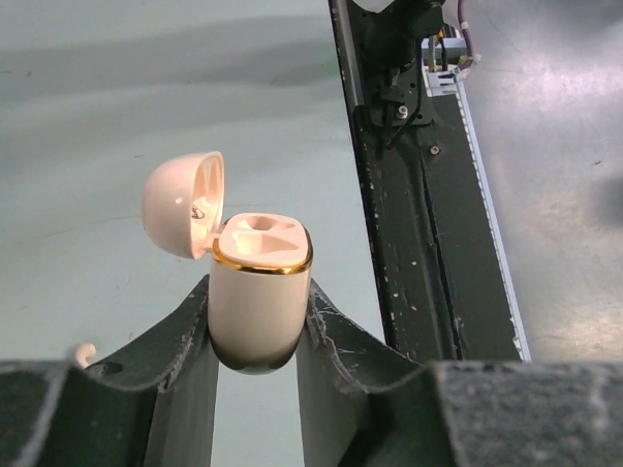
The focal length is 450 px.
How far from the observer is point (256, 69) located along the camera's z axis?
0.507 metres

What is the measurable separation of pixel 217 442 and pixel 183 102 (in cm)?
35.1

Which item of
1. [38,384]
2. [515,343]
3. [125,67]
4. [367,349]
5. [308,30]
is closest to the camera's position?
[38,384]

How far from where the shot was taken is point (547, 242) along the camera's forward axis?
48.8 cm

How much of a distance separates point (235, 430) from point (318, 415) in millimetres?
348

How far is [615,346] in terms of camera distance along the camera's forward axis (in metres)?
0.466

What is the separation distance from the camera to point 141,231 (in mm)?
436

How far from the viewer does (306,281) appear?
0.097 meters

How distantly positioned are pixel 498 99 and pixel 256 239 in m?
0.513

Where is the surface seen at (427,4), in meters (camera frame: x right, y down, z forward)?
(0.102, -0.204, 0.404)

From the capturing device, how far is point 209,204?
0.335 feet

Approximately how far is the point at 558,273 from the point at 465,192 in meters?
0.122

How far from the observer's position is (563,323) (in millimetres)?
465

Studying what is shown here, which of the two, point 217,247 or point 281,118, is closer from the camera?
point 217,247

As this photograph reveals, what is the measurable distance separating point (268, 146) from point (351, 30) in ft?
0.592

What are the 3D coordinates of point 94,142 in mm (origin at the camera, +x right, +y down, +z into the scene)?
(-234, -99, 456)

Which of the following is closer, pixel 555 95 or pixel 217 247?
pixel 217 247

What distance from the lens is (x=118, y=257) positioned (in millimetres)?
425

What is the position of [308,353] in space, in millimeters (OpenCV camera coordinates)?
(-1, 28, 105)

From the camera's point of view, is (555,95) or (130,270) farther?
(555,95)

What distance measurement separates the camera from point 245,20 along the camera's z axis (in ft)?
1.718

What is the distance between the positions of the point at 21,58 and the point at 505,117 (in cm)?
55.7

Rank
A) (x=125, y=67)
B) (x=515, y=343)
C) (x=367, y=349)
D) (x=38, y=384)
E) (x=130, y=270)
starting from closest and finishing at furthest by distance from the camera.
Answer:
(x=38, y=384) < (x=367, y=349) < (x=130, y=270) < (x=515, y=343) < (x=125, y=67)
